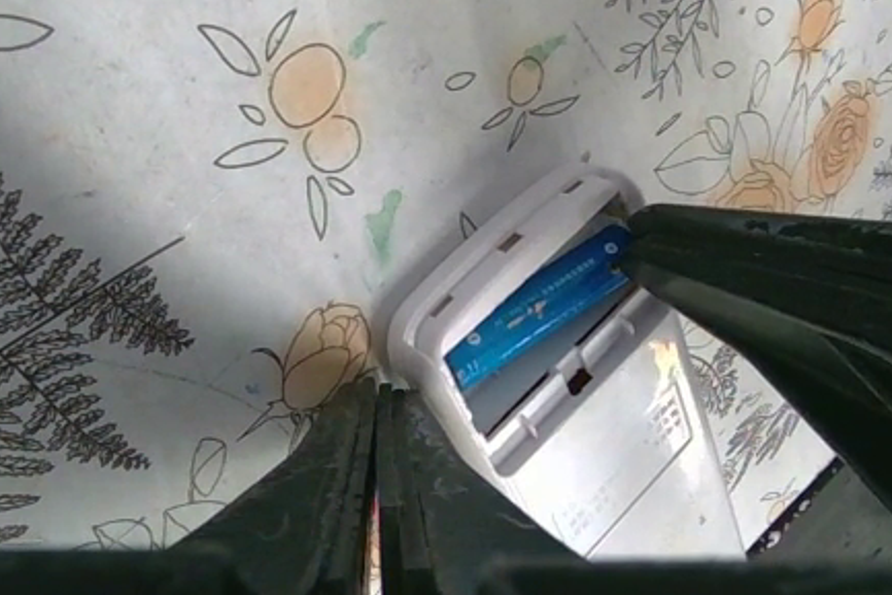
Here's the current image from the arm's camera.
Euclidean distance to the blue battery seen at [577, 278] from fingertips: 41 millimeters
